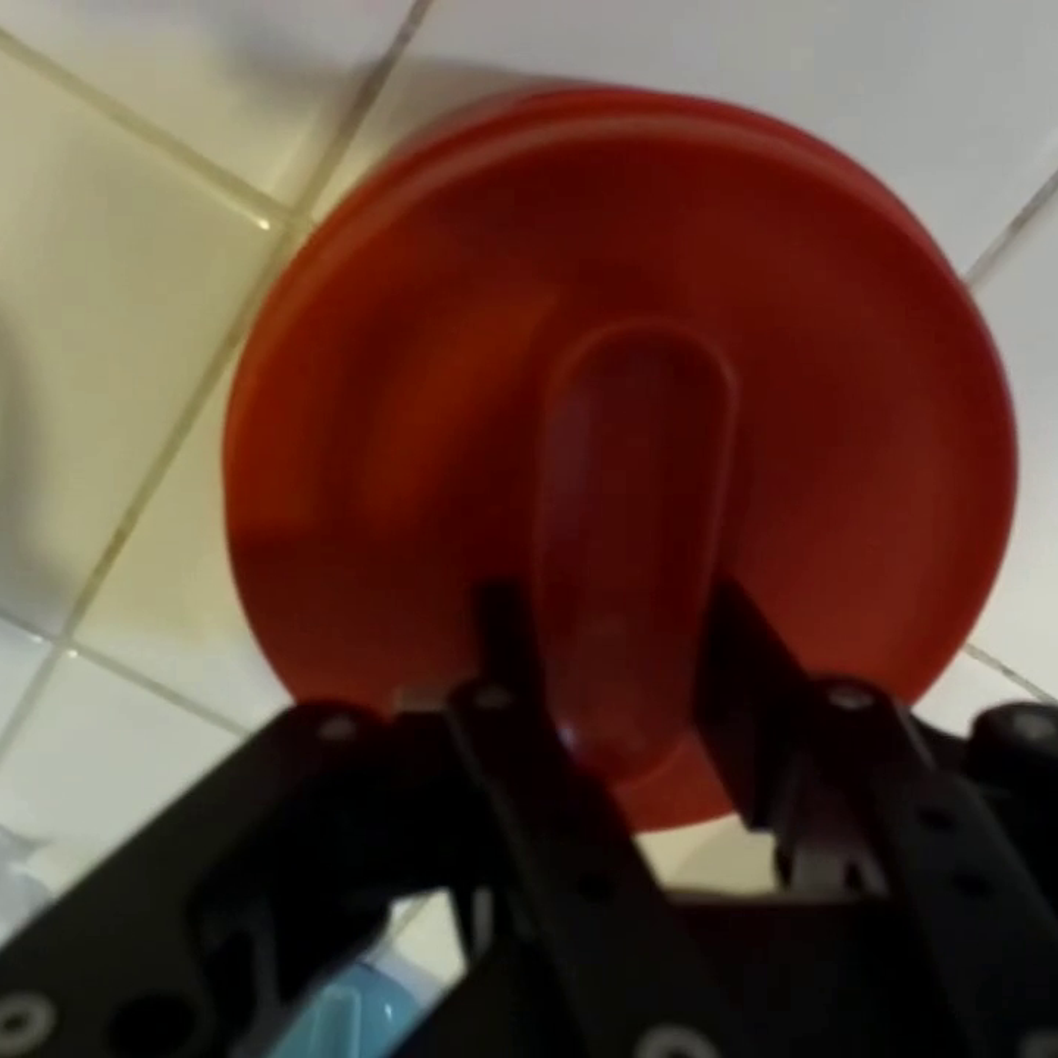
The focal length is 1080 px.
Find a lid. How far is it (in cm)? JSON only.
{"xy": [620, 372], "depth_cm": 14.3}
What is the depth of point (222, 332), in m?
0.21
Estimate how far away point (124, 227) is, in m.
0.20
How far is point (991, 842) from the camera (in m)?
0.09
